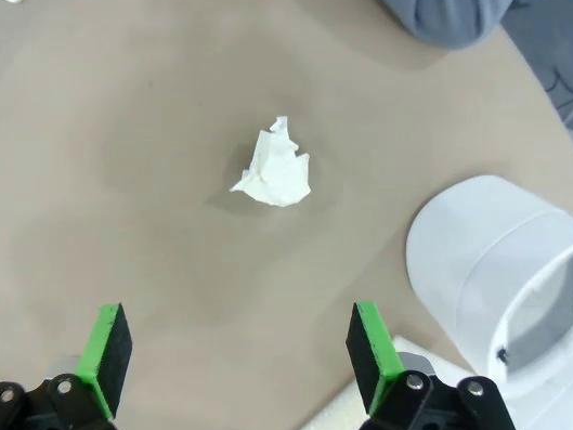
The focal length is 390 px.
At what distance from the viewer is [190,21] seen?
0.785ft

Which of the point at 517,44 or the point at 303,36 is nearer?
the point at 303,36

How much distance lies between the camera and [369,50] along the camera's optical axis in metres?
0.270

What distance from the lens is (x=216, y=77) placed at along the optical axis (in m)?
0.258

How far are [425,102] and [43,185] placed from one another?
0.305 metres

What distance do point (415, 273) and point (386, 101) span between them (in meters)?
0.150

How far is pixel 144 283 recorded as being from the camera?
30.7cm

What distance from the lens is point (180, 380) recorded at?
0.355m

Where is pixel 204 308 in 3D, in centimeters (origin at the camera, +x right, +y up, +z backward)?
(-7.0, -8.0, -32.6)

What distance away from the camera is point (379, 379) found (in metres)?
0.101

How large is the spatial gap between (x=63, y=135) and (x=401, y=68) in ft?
0.844

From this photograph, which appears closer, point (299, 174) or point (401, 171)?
point (299, 174)

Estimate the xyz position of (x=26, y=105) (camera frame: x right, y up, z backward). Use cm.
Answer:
(-18.8, 8.0, -23.4)

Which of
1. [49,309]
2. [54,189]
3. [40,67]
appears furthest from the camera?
[49,309]

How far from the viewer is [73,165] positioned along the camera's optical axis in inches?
10.20

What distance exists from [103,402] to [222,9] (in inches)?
9.53

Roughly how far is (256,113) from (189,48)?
66 mm

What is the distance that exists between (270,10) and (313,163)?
0.385ft

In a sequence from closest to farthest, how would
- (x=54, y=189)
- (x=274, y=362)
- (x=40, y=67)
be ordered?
1. (x=40, y=67)
2. (x=54, y=189)
3. (x=274, y=362)

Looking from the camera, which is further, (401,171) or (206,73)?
(401,171)

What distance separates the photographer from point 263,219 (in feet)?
1.002

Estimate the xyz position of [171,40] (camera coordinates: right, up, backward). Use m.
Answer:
(-0.077, 0.119, -0.242)

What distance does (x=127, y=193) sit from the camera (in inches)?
10.88
